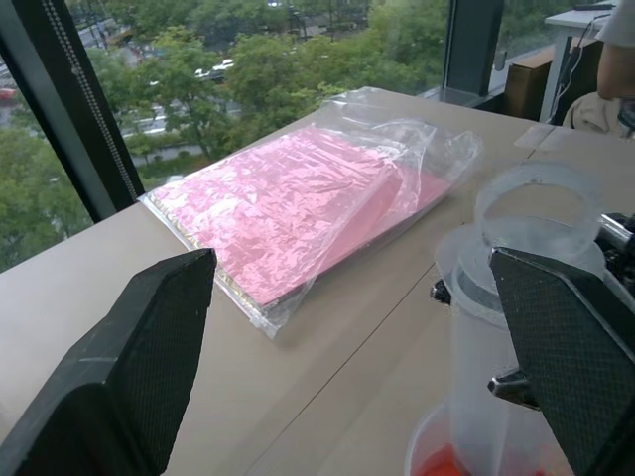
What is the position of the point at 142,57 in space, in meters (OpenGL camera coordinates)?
(-0.417, 0.438, -0.922)

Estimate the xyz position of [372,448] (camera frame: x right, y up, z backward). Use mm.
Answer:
(38, -142, -264)

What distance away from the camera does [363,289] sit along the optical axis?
375mm

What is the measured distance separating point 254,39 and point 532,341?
3.873 feet

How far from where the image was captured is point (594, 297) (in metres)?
0.068

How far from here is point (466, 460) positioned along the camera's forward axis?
198 mm

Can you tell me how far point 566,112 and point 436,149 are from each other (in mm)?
857

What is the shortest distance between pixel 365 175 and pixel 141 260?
0.935 ft

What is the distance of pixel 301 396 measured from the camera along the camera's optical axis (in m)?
0.297

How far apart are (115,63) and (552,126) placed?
913 millimetres

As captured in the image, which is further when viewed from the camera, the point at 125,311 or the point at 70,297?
the point at 70,297

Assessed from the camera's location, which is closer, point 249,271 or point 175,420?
point 175,420

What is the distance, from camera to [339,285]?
38.1 centimetres

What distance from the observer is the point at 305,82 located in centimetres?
124.1

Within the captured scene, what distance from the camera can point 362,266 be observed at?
0.400 meters

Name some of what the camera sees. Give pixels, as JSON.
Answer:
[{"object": "clear plastic bag", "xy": [298, 202]}]

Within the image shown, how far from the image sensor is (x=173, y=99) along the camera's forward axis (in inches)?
39.51

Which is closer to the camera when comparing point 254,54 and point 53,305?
point 53,305
